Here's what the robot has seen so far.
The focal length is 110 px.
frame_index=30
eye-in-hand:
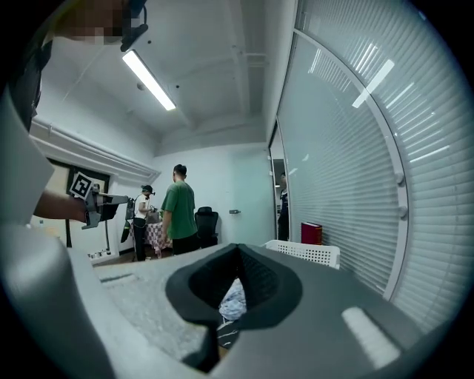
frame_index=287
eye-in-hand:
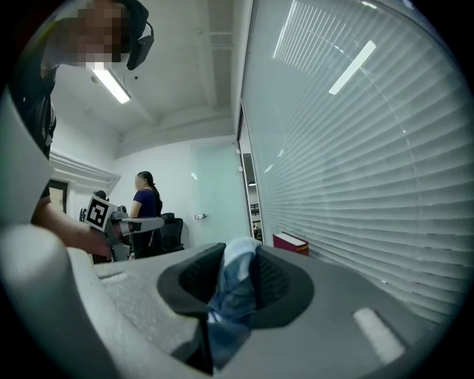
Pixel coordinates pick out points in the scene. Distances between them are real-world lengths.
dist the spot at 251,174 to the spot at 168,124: 235.9 cm.
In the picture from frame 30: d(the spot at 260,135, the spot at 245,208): 180.4 cm.
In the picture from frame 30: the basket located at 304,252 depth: 49.1 cm.
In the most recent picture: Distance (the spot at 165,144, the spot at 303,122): 271.6 cm.
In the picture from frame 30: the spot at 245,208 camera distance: 230.7 cm.
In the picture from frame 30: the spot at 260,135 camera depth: 254.0 cm.
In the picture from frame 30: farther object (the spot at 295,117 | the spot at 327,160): The spot at 295,117.
